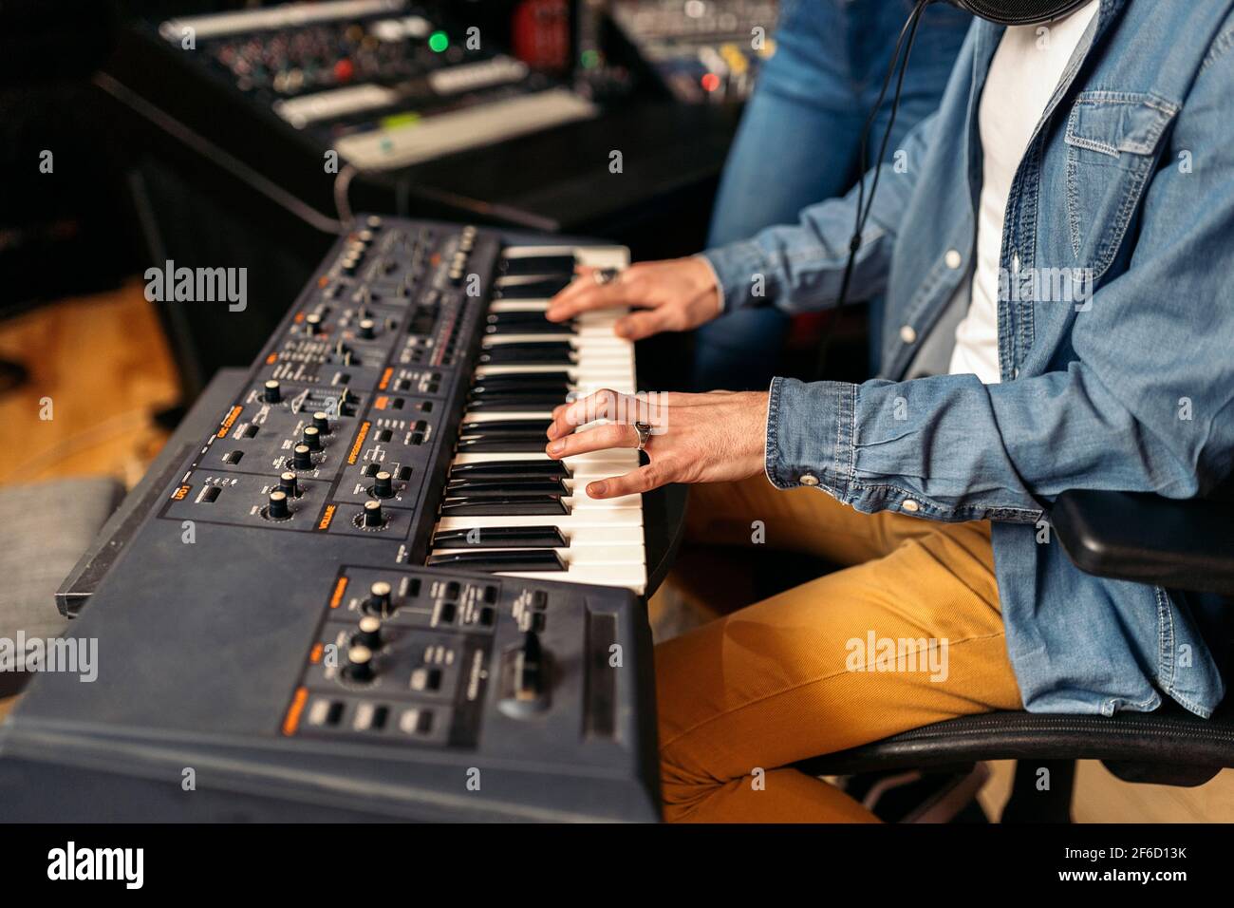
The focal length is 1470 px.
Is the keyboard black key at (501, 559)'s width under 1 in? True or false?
True
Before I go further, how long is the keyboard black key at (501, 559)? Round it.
4 in
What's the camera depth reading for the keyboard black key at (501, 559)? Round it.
40 in
